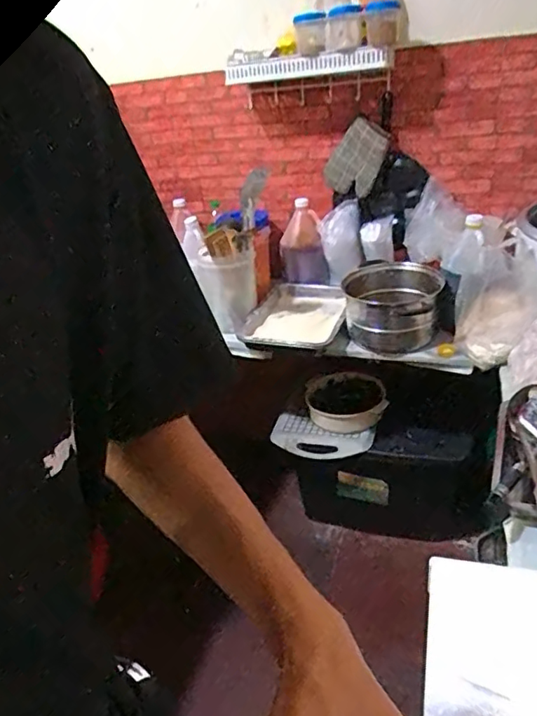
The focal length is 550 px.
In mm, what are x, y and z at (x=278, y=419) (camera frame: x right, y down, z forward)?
(30, 181, 1621)

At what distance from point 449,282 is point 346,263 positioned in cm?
34.8

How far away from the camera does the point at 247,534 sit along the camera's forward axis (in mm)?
351

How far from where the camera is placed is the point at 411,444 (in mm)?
1566

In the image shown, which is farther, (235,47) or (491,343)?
(235,47)

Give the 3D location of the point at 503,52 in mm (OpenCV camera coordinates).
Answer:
(553, -719, 1289)

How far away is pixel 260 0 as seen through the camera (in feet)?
4.645

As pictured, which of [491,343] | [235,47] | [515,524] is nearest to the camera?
[515,524]

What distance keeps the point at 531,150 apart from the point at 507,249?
308 millimetres

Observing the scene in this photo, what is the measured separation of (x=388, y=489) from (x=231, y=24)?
135.0cm

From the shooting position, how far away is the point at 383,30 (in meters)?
1.272

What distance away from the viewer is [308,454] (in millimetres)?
1590

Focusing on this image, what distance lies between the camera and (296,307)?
5.409 ft

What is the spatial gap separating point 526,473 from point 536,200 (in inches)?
32.76

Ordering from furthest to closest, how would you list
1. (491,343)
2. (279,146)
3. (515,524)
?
(279,146), (491,343), (515,524)

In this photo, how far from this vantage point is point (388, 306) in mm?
1320

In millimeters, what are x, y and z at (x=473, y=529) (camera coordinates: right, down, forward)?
(544, 455, 1457)

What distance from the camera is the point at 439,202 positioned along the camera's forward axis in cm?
141.5

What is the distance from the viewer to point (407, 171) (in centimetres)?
151.5

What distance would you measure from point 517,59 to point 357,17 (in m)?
0.395

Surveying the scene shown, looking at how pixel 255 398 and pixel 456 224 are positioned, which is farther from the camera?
pixel 255 398

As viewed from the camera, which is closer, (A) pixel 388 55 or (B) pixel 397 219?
(A) pixel 388 55

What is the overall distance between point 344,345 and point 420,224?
40.9 cm
